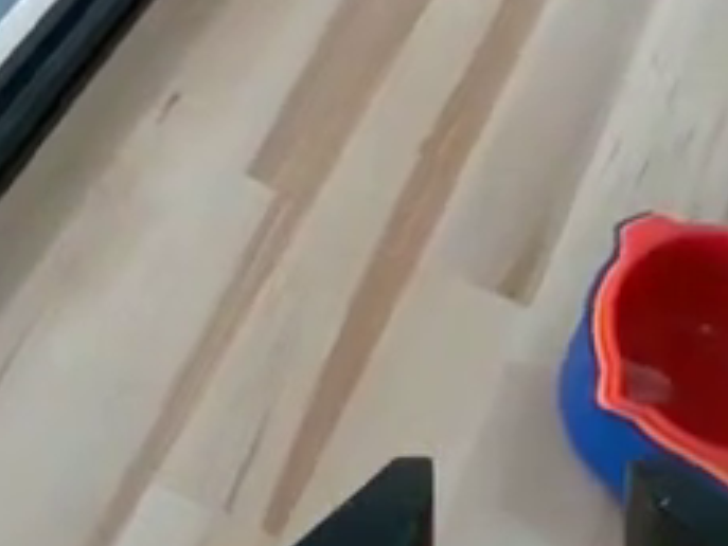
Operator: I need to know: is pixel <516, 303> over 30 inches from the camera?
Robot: no
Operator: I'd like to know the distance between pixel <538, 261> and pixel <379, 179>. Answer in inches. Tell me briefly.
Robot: roughly 2.6 inches
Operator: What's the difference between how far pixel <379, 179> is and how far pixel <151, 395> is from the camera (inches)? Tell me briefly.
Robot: My estimate is 2.1 inches.
